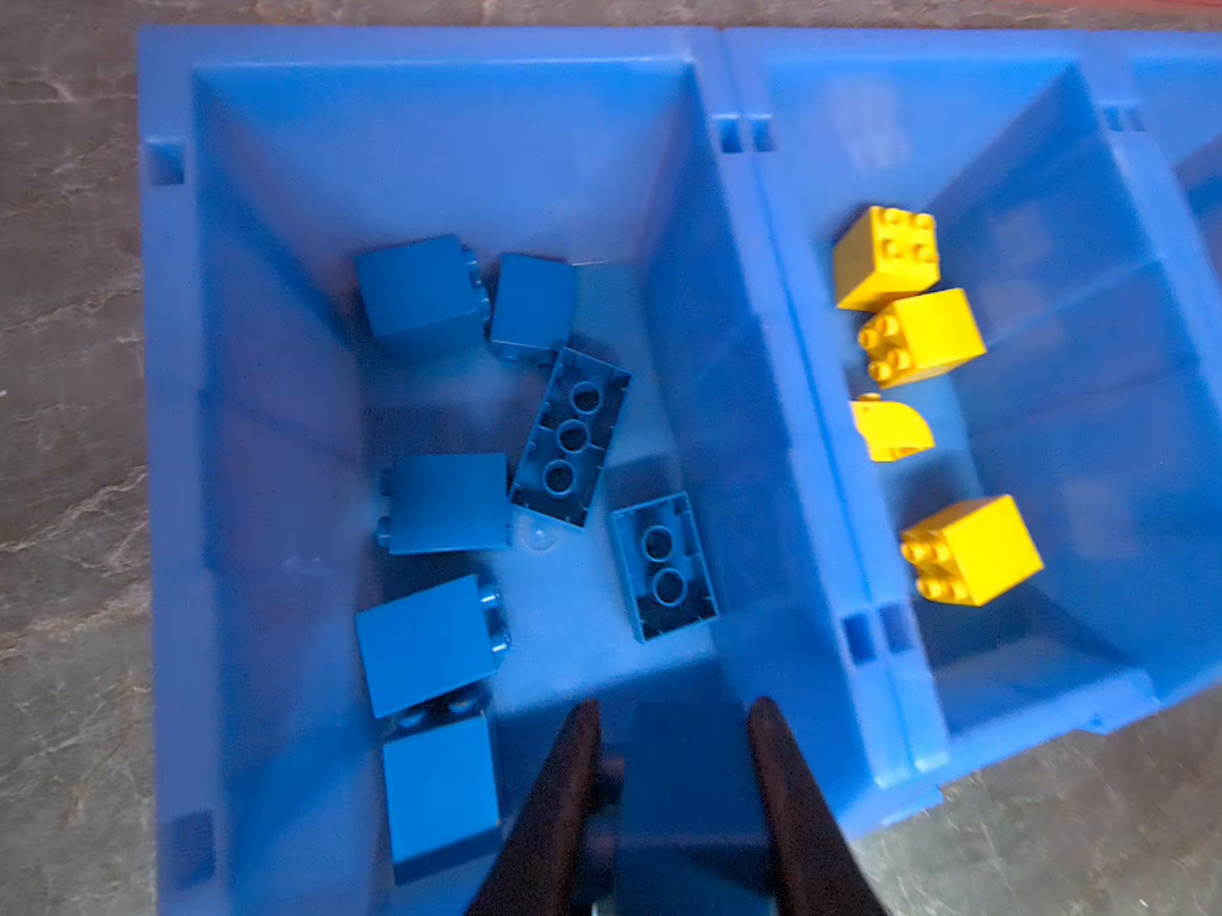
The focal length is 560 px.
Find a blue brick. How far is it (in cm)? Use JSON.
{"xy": [536, 299], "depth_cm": 23.9}
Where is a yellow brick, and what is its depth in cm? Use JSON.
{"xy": [886, 254], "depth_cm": 25.0}
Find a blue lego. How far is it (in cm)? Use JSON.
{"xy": [569, 442], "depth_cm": 23.2}
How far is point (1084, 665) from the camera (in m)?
0.224
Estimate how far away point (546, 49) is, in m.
0.162
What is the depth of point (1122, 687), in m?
0.210
